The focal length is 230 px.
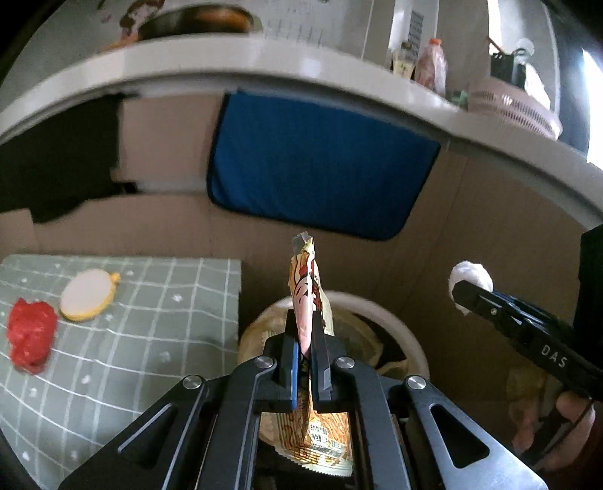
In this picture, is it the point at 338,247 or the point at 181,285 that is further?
the point at 338,247

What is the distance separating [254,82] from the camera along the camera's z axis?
24.9 centimetres

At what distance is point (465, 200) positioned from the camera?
12.95 inches

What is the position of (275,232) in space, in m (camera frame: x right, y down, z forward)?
(-0.045, -0.036, 0.382)

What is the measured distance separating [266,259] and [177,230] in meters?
0.162

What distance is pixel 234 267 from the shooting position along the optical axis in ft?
1.242

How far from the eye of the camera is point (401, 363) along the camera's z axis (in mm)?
253

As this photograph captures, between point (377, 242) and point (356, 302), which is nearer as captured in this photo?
point (356, 302)

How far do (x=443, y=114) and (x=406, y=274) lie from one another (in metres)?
0.343

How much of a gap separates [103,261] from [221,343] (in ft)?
0.906

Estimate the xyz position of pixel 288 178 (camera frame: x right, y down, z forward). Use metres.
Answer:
(-0.021, -0.111, 0.328)

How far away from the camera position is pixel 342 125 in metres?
0.298

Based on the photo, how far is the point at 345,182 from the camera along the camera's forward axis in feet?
1.151

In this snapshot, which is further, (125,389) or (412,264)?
(412,264)

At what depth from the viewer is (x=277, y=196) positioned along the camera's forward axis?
0.339 m

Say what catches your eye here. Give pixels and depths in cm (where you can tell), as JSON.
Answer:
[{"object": "blue cloth", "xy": [320, 170], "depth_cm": 33.1}, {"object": "white tissue wad", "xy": [471, 277], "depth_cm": 14.3}, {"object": "red crumpled scrap", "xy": [32, 336]}, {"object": "yellowish bag", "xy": [362, 339], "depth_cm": 31.8}, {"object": "white bin", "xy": [396, 324], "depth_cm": 29.0}, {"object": "snack wrapper", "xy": [306, 298], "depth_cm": 10.2}]

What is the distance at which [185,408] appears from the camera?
0.170 ft

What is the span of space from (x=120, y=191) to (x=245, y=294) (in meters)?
0.302
